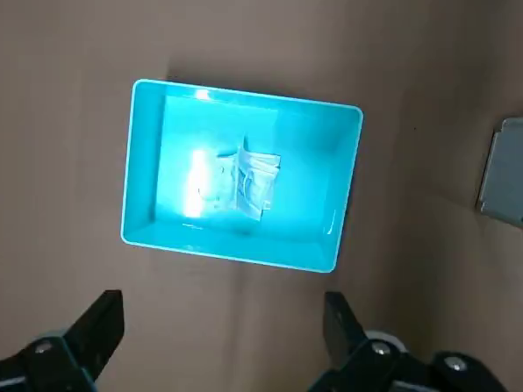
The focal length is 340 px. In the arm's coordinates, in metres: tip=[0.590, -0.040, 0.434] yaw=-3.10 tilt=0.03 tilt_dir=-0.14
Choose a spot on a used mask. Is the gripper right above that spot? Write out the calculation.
Used mask: pixel (253, 181)
Where the gripper would land: (251, 185)
Error right in the image ≈ 0.003 m
Error up in the image ≈ 0.006 m
Image right, in the arm's axes = (cos(yaw), sin(yaw)) = (cos(-3.10), sin(-3.10)) = (-0.999, -0.042)
Image up, in the arm's axes = (-sin(yaw), cos(yaw)) = (0.042, -0.999)
Move = error right × image right + error up × image up = 0.003 × (-0.999, -0.042) + 0.006 × (0.042, -0.999) = (-0.003, -0.006) m
New position = tip + move = (0.590, -0.040) + (-0.003, -0.006) = (0.587, -0.046) m
Distance to move = √((-0.003)² + (-0.006)²) = 0.007 m
Lined up (within 0.02 m)? 0.007 < 0.02, so yes
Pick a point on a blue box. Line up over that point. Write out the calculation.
Blue box: pixel (240, 233)
Where the gripper would land: (251, 185)
Error right in the image ≈ -0.019 m
Error up in the image ≈ -0.085 m
Image right, in the arm's axes = (cos(yaw), sin(yaw)) = (cos(-3.10), sin(-3.10)) = (-0.999, -0.042)
Image up, in the arm's axes = (-sin(yaw), cos(yaw)) = (0.042, -0.999)
Move = error right × image right + error up × image up = -0.019 × (-0.999, -0.042) + (-0.085) × (0.042, -0.999) = (0.015, 0.086) m
New position = tip + move = (0.590, -0.040) + (0.015, 0.086) = (0.605, 0.046) m
Distance to move = √(0.015² + 0.086²) = 0.087 m
Lined up already (within 0.02 m)? 0.087 ≥ 0.02, so no
